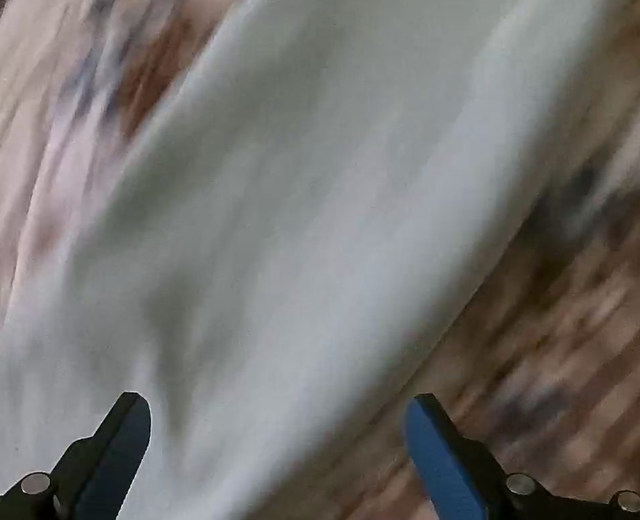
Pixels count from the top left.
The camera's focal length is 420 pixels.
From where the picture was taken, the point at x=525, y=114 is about one hundred thirty-six millimetres away.
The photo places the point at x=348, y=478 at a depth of one hundred sixty-seven millimetres.
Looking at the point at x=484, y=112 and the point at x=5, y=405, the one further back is the point at x=5, y=405.
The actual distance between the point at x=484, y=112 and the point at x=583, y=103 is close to forty-nine millimetres.
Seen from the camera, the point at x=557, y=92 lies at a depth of one hundred thirty-three millimetres.
